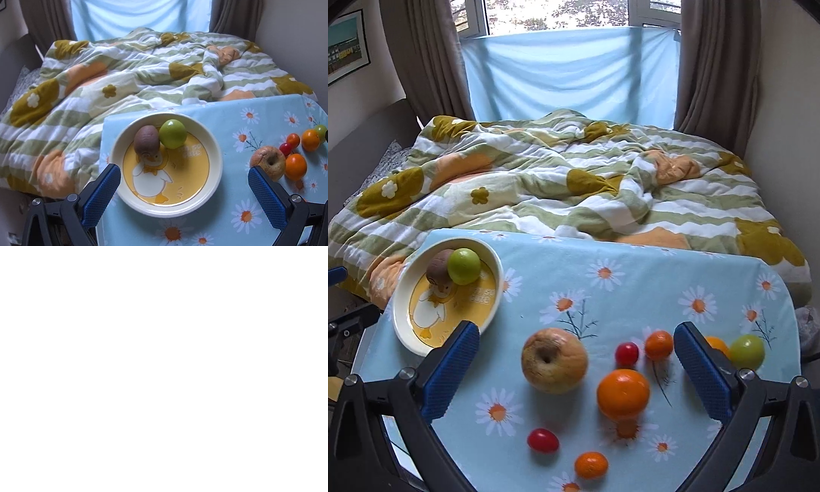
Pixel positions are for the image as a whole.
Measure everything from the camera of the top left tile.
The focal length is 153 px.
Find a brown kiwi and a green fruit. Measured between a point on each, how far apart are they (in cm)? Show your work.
Brown kiwi: pixel (146, 139), depth ≈ 26.0 cm
Green fruit: pixel (173, 133), depth ≈ 26.2 cm
Gap in the image plane ≈ 4.8 cm
Depth gap = 26.2 - 26.0 = 0.2 cm
Straight-line distance = √(gap in the image plane² + depth gap²) = √(4.8² + 0.2²) = 4.8 cm
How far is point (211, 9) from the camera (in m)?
1.18
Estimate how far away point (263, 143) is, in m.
0.32
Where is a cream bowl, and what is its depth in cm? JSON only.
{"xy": [217, 153], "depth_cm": 26.1}
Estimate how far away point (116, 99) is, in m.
0.62
